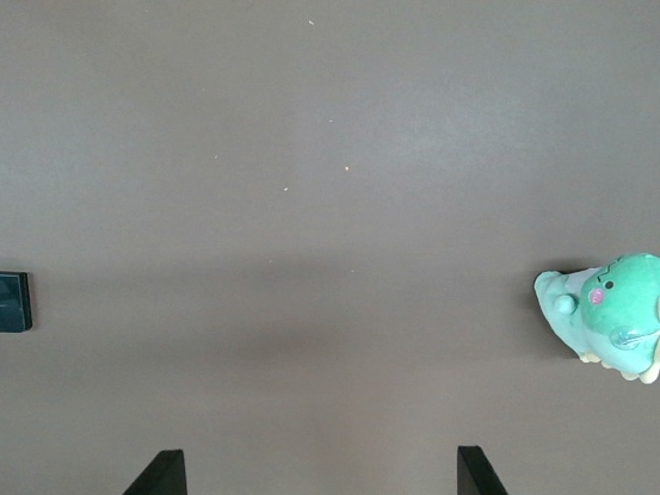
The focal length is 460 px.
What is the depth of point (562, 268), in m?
0.61
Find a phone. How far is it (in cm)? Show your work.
Location: (0, 301)
Opposite edges: (0, 272), (0, 332)
Apparent span = 332 - 272 = 60 px
Physical span ~ 8.6 cm
Depth = focal length * physical span / apparent span = 460 * 8.6 / 60 = 65.9 cm
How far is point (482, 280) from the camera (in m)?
0.62
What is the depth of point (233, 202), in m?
0.61
